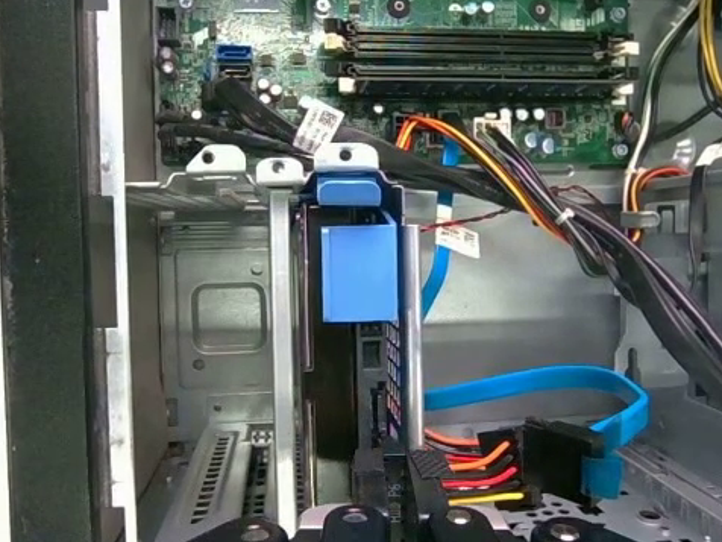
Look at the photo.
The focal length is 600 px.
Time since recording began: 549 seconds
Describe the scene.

The inside of an open desktop computer case is seen from above, with a green circuit board along the top. A metal drive bay with a blue plastic piece sits near the middle, and bundles of colourful cables run around it. Parts of a gripper show along the bottom edge.

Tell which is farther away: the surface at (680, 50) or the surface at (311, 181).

The surface at (680, 50).

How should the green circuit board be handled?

Ground yourself first, and hold it by its edges without touching the components.

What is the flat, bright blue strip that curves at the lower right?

A blue data cable

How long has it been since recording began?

549 seconds

